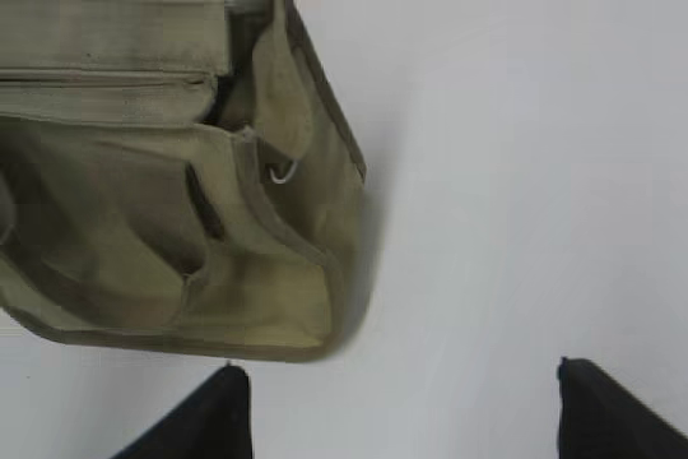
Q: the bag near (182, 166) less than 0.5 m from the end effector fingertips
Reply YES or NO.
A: YES
